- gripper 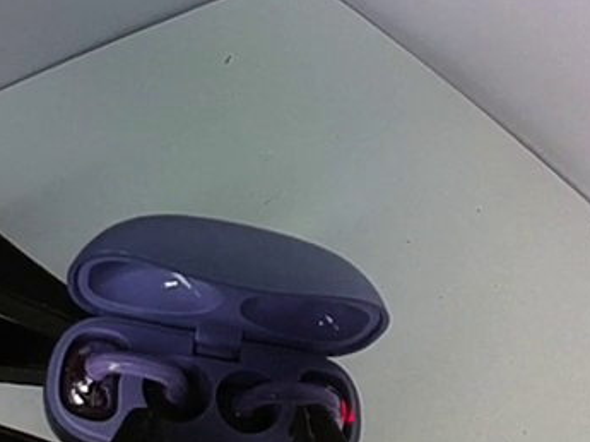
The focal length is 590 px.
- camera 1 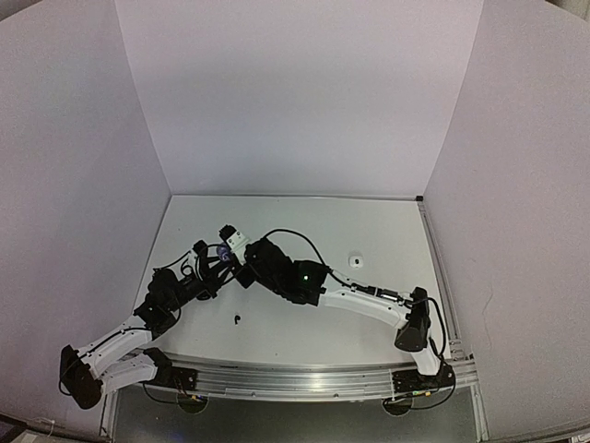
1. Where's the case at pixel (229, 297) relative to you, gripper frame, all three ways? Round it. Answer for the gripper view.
right by 0 centimeters / up by 1 centimeter / forward by 2 centimeters
